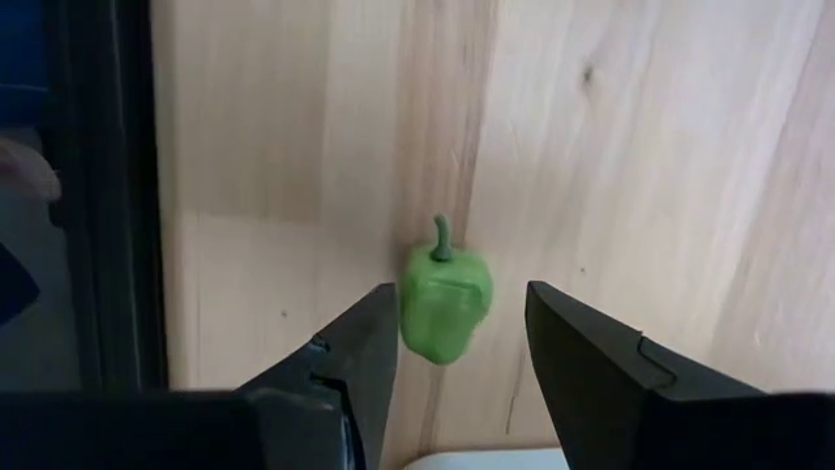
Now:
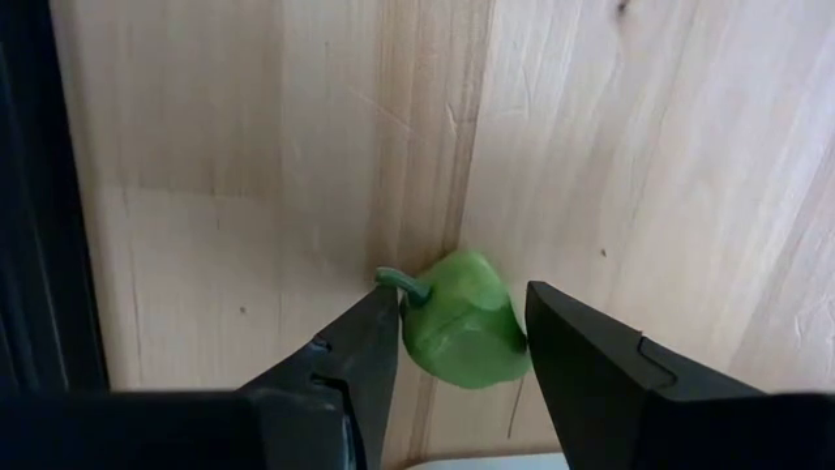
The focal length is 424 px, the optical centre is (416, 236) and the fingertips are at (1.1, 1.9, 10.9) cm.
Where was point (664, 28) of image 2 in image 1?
[622, 94]
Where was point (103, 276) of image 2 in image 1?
[174, 285]
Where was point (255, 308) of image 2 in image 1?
[294, 313]
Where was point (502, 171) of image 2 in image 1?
[498, 201]
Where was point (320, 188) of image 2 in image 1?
[351, 209]
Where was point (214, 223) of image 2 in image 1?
[265, 242]
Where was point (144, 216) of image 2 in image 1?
[210, 235]
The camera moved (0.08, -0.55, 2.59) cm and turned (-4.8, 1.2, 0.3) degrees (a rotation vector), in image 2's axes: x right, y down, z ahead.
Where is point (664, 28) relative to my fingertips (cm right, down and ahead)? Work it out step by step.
In image 1: (622, 94)
Lens distortion: small
Without the rotation = (622, 94) rotated by (4.8, -1.2, -0.3) degrees = (617, 54)
Shift in x = 617 - 664 = -47 px
Pixels from centre = 617 - 416 = 201 px
Depth = (focal length * move right - pixels from centre * move ahead) / shift = (424 * 0.08 - 201 * 2.59) / (-47) = (33.92 - 520.59) / (-47) = -486.67 / (-47) = 10.4 cm
Right of the camera ~ 6.2 cm
Down from the camera ~ -5.2 cm
Offset = (right, down, depth) - fingertips = (6.2, -5.2, 10.4) - (1.1, 1.9, 10.9) = (5.1, -7.1, -0.5) cm
Between the fingers? no
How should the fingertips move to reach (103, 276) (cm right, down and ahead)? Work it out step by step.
In image 1: (174, 285)
Lens distortion: small
Without the rotation = (174, 285) rotated by (4.8, -1.2, -0.3) degrees = (164, 251)
Shift in x = 164 - 103 = 61 px
Pixels from centre = 164 - 416 = -252 px
Depth = (focal length * move right - pixels from centre * move ahead) / shift = (424 * 0.08 - (-252) * 2.59) / 61 = (33.92 - (-652.68)) / 61 = 686.6 / 61 = 11.3 cm
Right of the camera ~ -8.5 cm
Down from the camera ~ 1.1 cm
Offset = (right, down, depth) - fingertips = (-8.5, 1.1, 11.3) - (1.1, 1.9, 10.9) = (-9.6, -0.8, 0.4) cm
Between the fingers? no
